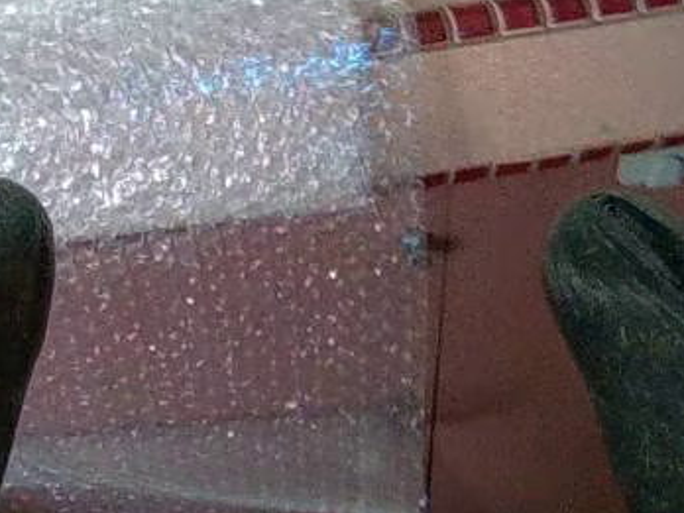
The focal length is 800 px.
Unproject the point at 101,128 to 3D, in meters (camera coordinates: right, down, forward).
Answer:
(-0.089, -0.047, 0.283)

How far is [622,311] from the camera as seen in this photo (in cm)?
8.8

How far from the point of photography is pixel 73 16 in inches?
11.67

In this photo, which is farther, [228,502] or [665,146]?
[228,502]

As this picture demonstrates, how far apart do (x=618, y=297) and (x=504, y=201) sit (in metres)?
0.369

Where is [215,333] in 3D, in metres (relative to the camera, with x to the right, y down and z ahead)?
(-0.055, 0.033, 0.343)

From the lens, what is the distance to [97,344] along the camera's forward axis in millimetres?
338

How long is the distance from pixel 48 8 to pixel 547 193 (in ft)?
0.927

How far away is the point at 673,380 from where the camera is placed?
8.0 cm

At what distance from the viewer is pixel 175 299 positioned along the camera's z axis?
0.327 meters

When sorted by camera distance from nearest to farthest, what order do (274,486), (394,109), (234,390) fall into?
1. (394,109)
2. (234,390)
3. (274,486)

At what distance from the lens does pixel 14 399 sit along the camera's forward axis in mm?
88

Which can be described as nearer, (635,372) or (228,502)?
(635,372)

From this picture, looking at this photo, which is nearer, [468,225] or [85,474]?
[85,474]

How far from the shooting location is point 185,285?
0.323 metres

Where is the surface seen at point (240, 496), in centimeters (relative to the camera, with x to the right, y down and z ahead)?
(-5.3, 12.3, 41.8)

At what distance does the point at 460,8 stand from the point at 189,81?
116 millimetres

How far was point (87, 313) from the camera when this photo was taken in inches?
12.78

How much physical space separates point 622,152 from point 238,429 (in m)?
0.218

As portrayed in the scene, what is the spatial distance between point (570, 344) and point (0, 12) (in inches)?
11.08

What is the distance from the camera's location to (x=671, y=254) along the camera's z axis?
0.087 m

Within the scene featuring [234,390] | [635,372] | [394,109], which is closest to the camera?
[635,372]

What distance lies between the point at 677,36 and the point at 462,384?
0.955ft
